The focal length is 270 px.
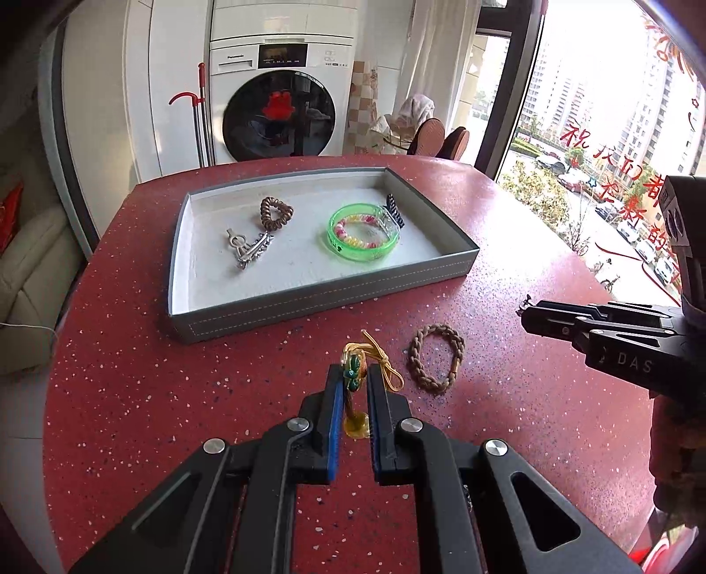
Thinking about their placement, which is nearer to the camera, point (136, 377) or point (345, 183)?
point (136, 377)

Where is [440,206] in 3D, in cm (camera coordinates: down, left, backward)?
(-14.6, -12.9, -38.7)

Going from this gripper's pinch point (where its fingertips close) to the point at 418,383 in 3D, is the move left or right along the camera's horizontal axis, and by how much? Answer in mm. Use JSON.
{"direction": "right", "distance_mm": 47}

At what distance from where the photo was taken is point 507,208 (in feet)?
1.432

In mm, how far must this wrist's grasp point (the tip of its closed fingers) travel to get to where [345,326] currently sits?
93

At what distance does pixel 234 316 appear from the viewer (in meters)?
0.187

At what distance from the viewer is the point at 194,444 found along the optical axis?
140 mm

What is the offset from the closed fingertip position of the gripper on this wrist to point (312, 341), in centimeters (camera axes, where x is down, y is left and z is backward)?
(-0.4, 3.4, -7.7)

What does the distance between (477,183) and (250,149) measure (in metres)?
0.967

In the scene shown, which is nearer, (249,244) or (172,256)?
(172,256)

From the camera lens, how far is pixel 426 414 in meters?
0.178

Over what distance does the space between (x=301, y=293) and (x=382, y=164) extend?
0.392 meters

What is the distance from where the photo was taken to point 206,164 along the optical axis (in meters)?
0.800

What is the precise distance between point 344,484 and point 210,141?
1.251 meters

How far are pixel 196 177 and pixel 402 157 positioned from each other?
0.415 metres

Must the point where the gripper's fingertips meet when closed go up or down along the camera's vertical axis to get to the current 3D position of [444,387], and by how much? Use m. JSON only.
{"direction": "down", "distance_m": 0.027}

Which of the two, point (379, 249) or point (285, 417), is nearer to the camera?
point (285, 417)

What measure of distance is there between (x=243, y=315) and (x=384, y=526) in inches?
6.87

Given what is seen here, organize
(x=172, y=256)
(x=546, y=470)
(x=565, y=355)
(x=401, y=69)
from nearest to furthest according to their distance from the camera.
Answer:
(x=546, y=470), (x=172, y=256), (x=565, y=355), (x=401, y=69)

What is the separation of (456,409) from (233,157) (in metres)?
1.242

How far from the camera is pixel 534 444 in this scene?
163 millimetres

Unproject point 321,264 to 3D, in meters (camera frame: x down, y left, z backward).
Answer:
(-0.037, 0.034, -0.261)

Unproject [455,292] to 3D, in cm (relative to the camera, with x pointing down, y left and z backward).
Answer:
(-1.0, -10.1, -26.5)

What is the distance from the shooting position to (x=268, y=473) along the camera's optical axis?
0.055 metres

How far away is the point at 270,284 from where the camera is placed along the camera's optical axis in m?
0.236

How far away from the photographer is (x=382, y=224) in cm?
28.7

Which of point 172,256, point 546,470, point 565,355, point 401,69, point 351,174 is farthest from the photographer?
point 401,69
